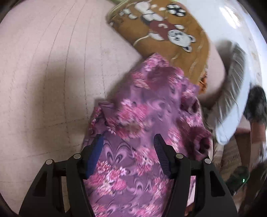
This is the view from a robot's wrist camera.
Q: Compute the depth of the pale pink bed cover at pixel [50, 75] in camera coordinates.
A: ~11.9 cm
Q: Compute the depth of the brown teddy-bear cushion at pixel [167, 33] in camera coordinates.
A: ~23.7 cm
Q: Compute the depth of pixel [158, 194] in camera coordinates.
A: ~17.2 cm
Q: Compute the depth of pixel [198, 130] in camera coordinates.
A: ~23.9 cm
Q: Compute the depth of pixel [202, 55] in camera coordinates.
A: ~25.8 cm
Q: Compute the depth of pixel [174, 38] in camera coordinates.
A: ~24.1 cm
